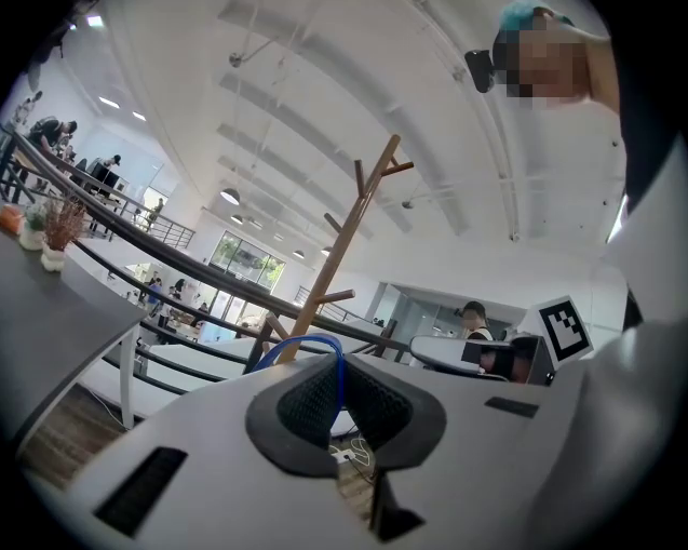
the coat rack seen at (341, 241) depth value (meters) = 0.37
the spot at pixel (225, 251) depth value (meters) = 5.54
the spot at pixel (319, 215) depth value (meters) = 5.26
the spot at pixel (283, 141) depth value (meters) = 2.89
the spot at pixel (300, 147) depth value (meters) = 2.98
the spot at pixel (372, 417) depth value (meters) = 0.07
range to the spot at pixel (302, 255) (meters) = 6.83
